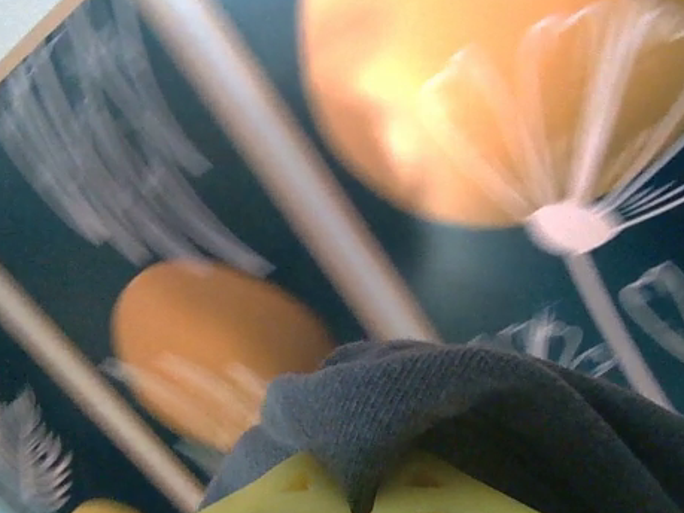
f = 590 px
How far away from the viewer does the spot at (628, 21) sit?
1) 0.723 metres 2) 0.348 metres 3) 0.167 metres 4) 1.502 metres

2)

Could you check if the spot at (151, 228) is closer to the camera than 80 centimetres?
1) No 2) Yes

2)

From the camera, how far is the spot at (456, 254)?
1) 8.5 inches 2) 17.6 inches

2)

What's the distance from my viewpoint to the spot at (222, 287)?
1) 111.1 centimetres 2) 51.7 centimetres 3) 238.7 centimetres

2)

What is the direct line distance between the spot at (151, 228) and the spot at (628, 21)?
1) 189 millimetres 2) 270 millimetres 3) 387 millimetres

3)

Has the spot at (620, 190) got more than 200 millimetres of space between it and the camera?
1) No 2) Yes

2)

